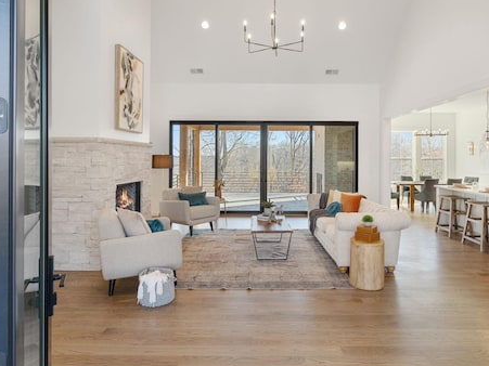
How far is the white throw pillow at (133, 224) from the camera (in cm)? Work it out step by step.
Edge pixels: (117, 209), (151, 233)
Actual size ≈ 42.3 cm
Size in pixels = √((151 − 117)² + (233 − 209)²) = 42 px
Focal length ≈ 370 px
Distance from the camera = focal length × actual size ÷ size in pixels = 370 × 42.3 ÷ 42 = 372.6 cm
